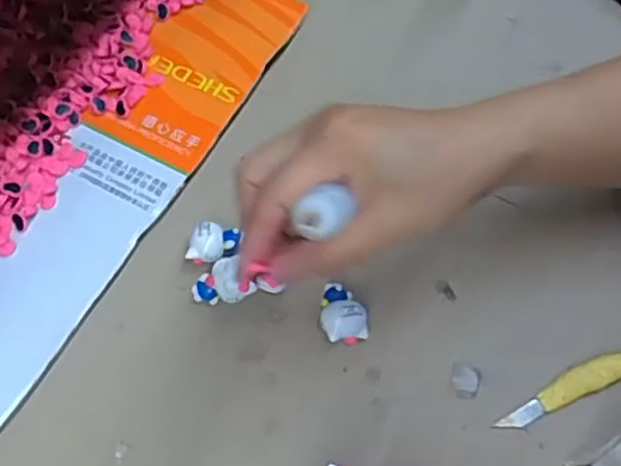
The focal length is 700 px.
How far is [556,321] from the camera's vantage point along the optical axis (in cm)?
41.1

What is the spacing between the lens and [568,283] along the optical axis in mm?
424

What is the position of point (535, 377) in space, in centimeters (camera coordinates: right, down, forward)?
(12.6, 8.1, 39.4)

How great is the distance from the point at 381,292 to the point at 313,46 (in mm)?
232

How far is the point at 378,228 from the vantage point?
11.70 inches

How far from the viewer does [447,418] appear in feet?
1.248

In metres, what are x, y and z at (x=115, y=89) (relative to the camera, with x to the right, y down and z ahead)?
(-0.128, -0.094, 0.464)

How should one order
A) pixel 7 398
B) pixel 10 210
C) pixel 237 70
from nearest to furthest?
pixel 7 398
pixel 10 210
pixel 237 70

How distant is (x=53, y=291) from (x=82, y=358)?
43 mm

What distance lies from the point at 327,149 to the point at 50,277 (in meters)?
0.207

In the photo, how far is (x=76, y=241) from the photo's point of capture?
0.421 metres

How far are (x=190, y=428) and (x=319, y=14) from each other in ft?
1.075

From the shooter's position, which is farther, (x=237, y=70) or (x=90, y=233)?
(x=237, y=70)

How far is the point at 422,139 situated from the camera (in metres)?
0.299

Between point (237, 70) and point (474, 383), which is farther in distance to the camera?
point (237, 70)

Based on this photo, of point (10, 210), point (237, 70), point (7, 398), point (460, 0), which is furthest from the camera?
point (460, 0)

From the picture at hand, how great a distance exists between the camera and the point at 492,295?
0.418 meters

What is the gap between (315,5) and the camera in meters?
0.546

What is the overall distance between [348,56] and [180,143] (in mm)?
172

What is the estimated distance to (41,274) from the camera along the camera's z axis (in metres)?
0.410

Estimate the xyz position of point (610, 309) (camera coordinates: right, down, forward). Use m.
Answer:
(0.178, 0.045, 0.415)

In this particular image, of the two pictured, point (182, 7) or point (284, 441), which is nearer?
point (284, 441)

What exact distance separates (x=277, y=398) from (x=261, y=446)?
0.027 meters
